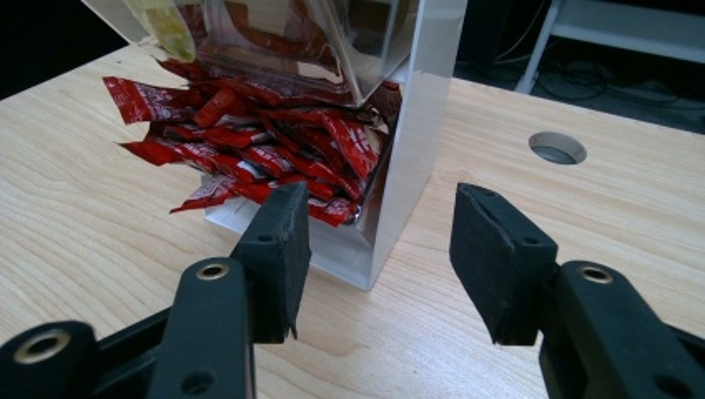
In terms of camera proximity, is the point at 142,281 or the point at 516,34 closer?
the point at 142,281

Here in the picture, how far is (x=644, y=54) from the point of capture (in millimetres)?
1783

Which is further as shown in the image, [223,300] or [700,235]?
[700,235]

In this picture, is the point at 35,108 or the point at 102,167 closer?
the point at 102,167

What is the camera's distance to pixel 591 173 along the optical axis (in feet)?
1.007

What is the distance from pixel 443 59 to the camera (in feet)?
0.662

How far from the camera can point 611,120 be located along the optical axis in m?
0.362

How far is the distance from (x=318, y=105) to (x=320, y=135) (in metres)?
0.016

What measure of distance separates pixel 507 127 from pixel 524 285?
31.5 cm

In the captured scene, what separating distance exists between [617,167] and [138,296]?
38.7cm

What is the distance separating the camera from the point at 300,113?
0.509 feet

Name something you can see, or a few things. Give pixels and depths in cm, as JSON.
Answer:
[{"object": "sachets", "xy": [266, 150], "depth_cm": 17.1}]

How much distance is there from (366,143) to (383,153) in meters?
0.017

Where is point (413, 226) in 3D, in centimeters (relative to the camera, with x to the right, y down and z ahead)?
(4.5, 2.0, 26.7)

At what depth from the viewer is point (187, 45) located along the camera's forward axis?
0.492 feet

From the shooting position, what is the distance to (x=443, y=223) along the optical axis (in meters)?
0.268

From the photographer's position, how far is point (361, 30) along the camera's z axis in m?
0.127

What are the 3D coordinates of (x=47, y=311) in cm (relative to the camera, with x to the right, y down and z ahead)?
(-18.8, 7.0, 22.2)
